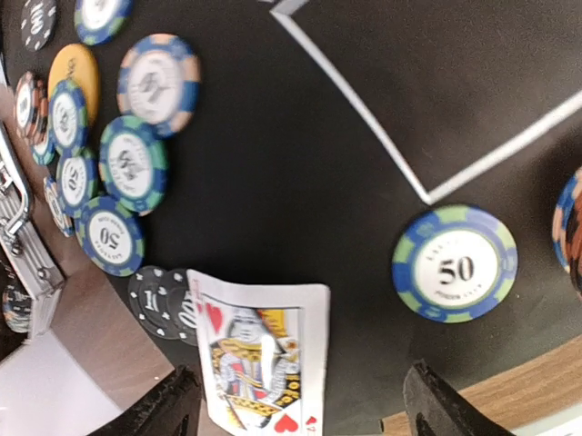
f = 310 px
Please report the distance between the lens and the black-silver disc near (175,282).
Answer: 12.4 centimeters.
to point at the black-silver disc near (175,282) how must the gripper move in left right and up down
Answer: 5.6 centimeters left, then 1.3 centimeters up.
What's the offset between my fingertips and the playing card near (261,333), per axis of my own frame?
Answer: 1.5 centimeters left, then 0.6 centimeters up, then 1.8 centimeters forward.
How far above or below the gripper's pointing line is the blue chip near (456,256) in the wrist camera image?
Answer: 4.5 centimeters up.
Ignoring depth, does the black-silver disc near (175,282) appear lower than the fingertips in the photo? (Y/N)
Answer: N.
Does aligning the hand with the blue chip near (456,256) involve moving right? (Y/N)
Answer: Y.
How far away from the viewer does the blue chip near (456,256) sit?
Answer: 8.1 centimeters.
